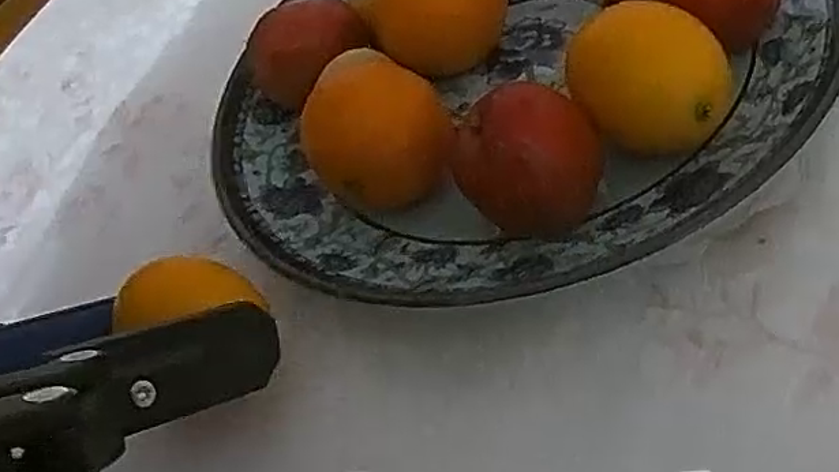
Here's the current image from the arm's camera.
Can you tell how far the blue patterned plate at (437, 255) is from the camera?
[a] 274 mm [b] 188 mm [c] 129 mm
[b]
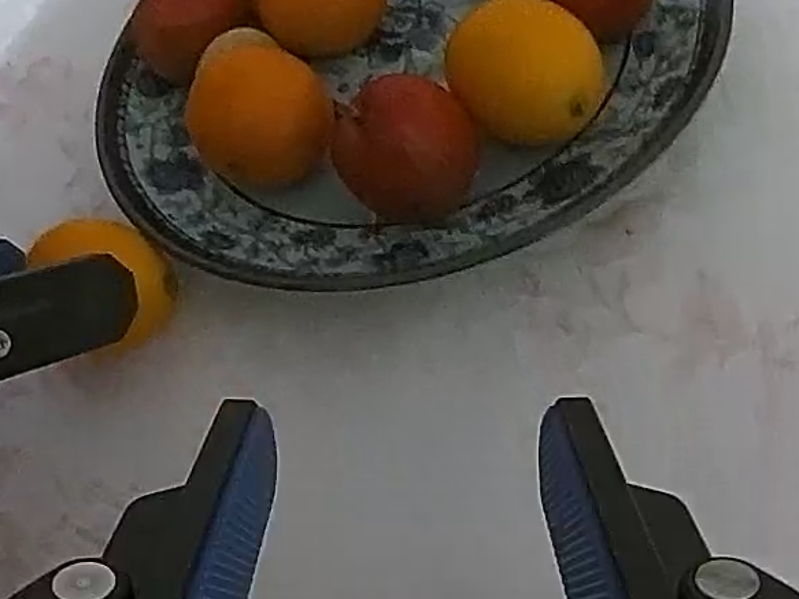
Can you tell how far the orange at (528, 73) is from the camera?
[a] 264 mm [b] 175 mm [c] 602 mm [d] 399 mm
[b]
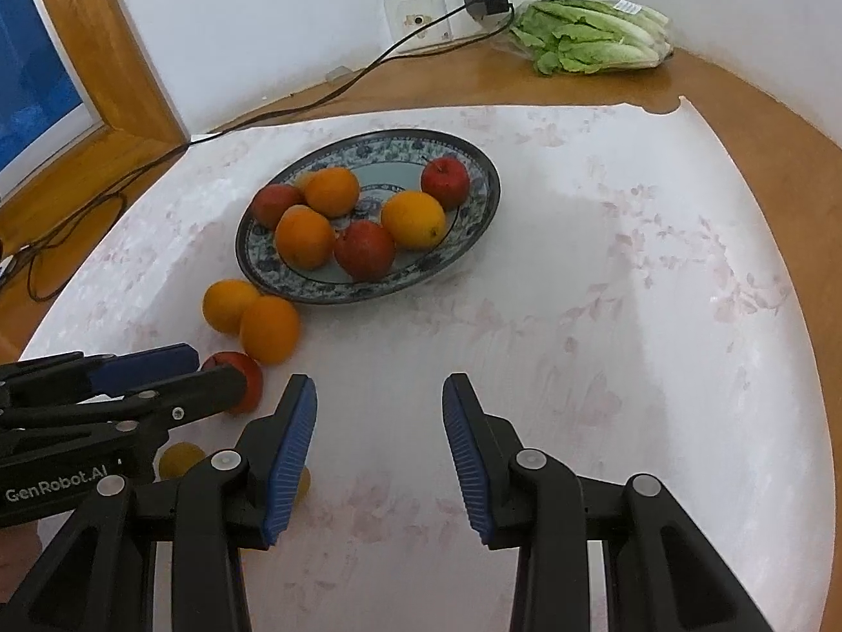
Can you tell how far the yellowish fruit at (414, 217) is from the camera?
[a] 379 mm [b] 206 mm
[b]
